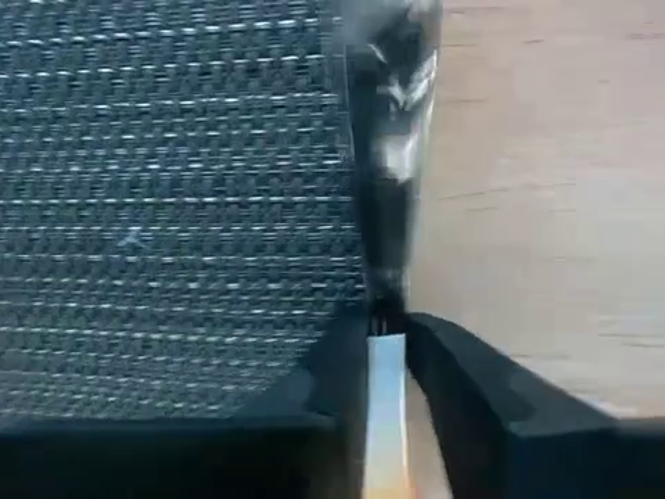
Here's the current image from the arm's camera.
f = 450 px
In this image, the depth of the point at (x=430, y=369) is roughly 0.087 m.
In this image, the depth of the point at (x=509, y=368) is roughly 0.071 m.
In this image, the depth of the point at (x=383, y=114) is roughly 0.077 m.
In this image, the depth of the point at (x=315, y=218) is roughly 0.083 m.
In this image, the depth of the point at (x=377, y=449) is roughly 0.095 m.
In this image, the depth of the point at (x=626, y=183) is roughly 0.075 m.
